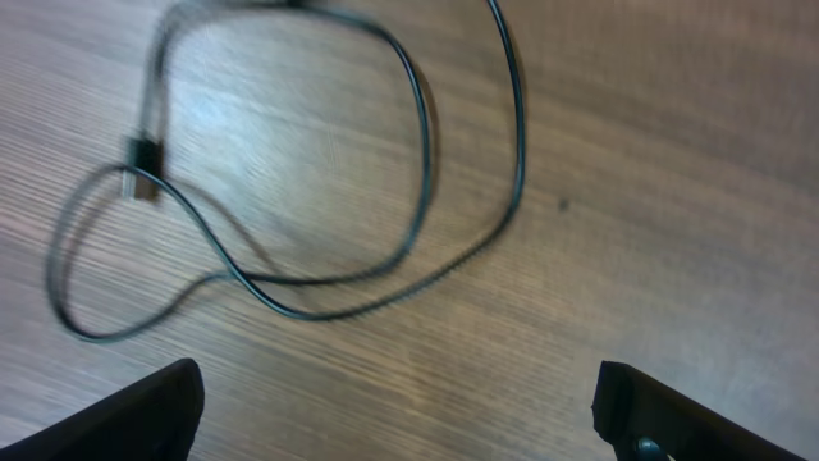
- Would a move to the left bring the gripper in line with the connector at x=143, y=165?
- yep
- Compute the distance along the gripper's forward axis from the finger tips to the connector at x=143, y=165.
- ~120 millimetres
